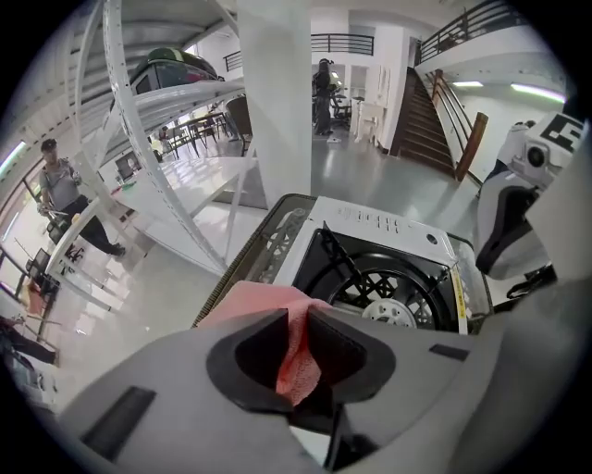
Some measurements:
In this picture, how far from the camera is the spot at pixel (x=241, y=159)? Round it. Tell me briefly. Somewhere near 0.8 meters.
I'm checking: the spot at pixel (x=362, y=146) further than 1 meter from the camera? Yes.
How far off is the spot at pixel (x=359, y=136) from whoever took this picture? Round it. Tell me briefly. Roughly 2.3 meters from the viewpoint.
Is the spot at pixel (x=265, y=165) more distant from the camera than 2 meters? No.
I'd like the distance from the camera to the spot at pixel (x=383, y=125). Round it. Tell me briefly. I'd estimate 1.8 meters.
Quick one: depth of the spot at pixel (x=378, y=142)? Round it. Tell me briefly. Approximately 2.0 meters.
